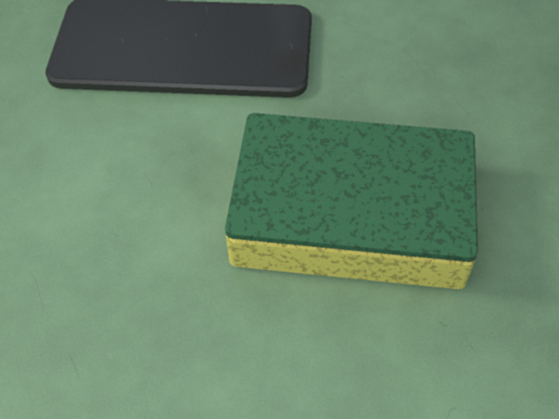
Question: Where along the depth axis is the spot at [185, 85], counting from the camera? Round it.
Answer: 17 in

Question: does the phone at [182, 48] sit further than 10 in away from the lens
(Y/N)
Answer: Y

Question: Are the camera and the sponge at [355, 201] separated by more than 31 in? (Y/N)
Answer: N

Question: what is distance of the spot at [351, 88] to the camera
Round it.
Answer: 17 in

